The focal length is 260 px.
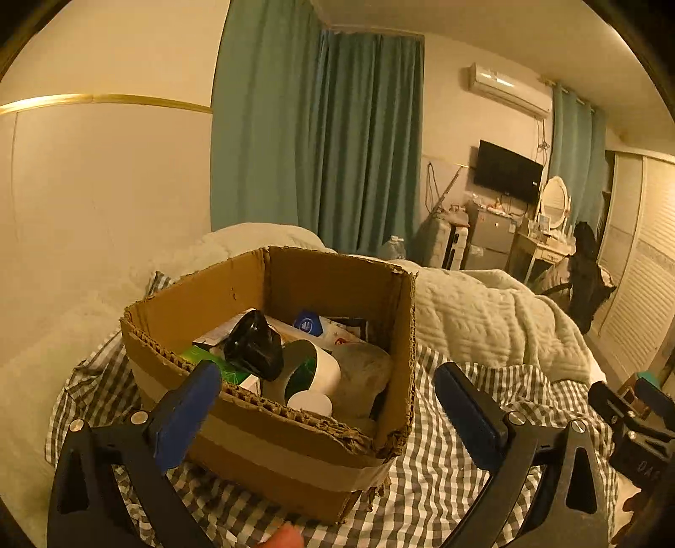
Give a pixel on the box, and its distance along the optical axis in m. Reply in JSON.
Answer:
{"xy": [270, 460], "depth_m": 0.132}

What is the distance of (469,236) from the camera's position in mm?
1833

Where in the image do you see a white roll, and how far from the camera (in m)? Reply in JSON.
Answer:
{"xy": [314, 367], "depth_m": 0.232}

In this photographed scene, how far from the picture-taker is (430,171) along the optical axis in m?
1.998

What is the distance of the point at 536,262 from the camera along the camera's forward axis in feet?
5.463

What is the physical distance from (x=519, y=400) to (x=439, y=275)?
1.000 feet

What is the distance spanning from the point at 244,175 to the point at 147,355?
115.3 cm

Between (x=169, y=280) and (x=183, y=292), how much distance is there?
270mm

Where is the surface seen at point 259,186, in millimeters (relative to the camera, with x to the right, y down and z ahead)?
(-362, -546, 1289)

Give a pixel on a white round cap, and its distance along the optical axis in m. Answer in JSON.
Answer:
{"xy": [310, 403], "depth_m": 0.174}

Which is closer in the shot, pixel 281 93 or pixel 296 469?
pixel 296 469

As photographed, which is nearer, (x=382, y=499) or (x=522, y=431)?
(x=522, y=431)

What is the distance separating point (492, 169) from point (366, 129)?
3.922ft

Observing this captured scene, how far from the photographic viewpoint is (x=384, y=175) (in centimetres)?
212.2

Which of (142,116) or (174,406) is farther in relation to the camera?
(142,116)

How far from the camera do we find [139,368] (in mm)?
166

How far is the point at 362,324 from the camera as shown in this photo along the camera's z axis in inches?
14.22

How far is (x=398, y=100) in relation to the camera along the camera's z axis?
1.789 m

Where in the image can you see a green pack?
[202,354]

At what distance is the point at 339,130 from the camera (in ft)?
6.695

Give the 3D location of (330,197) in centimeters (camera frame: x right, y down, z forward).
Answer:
(3.3, -84.4, 231.7)

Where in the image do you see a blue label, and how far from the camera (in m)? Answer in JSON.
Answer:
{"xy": [310, 323], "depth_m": 0.356}
